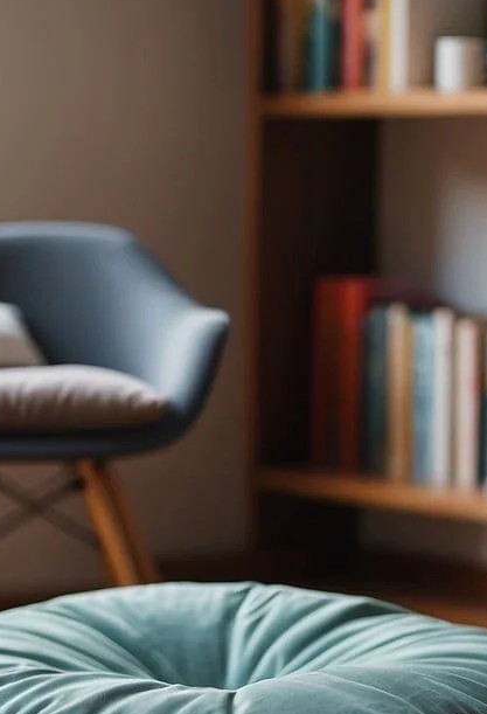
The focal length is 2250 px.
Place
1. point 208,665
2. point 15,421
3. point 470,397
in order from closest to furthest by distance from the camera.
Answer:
point 208,665, point 15,421, point 470,397

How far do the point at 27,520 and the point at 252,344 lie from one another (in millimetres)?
594

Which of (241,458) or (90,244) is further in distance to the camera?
(241,458)

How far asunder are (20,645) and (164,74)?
2531 millimetres

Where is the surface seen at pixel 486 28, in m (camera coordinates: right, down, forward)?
(0.48, -0.65, 4.52)

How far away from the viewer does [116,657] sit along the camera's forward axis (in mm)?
2422

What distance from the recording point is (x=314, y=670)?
7.65 feet

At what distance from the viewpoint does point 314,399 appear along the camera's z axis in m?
4.79

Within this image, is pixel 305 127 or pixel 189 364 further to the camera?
pixel 305 127

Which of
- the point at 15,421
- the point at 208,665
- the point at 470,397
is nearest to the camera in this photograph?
the point at 208,665

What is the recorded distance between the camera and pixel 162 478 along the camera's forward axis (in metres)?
4.79

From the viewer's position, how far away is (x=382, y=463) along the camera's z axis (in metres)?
4.65

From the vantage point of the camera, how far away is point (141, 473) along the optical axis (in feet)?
15.6

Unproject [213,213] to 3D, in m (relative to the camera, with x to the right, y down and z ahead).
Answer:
(-0.07, -0.31, 4.86)

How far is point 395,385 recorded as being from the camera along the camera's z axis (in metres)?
4.57

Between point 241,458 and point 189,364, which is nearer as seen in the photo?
point 189,364

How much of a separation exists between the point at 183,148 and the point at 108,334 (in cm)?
82

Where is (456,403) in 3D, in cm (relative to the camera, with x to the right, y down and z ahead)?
(42, 9, 444)

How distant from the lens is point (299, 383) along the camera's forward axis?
4.82 metres

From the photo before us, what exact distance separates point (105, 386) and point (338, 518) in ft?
4.54

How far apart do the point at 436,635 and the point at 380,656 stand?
0.25 ft

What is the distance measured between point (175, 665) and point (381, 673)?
1.09 ft

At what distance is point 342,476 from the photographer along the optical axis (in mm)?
4636
